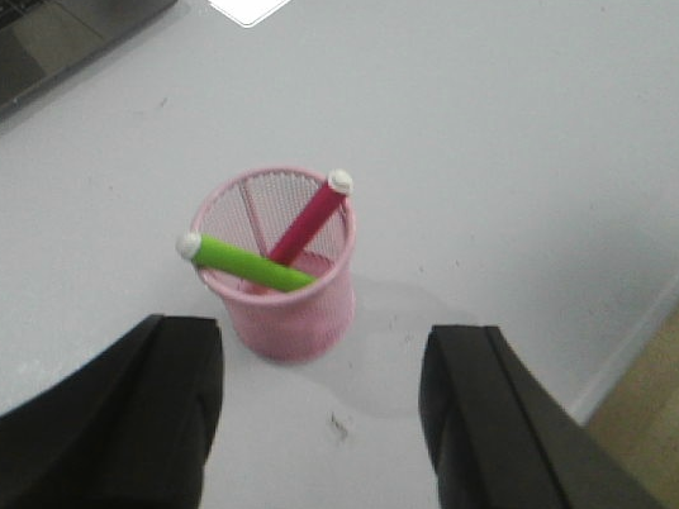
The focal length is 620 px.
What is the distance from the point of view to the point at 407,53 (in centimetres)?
52.1

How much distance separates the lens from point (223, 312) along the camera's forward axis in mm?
415

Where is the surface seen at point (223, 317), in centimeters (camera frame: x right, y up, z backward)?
(-7.7, -4.1, -41.3)

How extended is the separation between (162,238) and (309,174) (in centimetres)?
15.5

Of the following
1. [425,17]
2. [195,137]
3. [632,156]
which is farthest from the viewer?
[425,17]

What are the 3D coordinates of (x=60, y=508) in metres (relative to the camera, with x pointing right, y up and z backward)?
(-0.032, -0.029, -0.073)

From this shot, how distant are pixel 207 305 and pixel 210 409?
31.8 cm

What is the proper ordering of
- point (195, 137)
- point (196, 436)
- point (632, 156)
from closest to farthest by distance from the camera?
1. point (196, 436)
2. point (632, 156)
3. point (195, 137)

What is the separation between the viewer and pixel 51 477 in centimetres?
7.1

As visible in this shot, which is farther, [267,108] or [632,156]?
[267,108]

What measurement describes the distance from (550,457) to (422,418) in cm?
4.0

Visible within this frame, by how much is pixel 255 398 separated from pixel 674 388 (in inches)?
40.47

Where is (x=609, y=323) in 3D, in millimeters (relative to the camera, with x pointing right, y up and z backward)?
(168, -43, -396)

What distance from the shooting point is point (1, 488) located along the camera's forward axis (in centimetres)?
6.6

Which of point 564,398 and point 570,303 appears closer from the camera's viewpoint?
point 564,398

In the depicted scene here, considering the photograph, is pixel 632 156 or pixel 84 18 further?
pixel 84 18

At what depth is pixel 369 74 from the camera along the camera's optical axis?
1.682ft

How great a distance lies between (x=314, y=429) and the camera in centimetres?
37.4

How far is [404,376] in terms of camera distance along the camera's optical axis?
0.39m

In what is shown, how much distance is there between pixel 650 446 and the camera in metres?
1.12

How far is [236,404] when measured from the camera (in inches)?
15.11

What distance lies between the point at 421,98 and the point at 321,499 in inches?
12.07
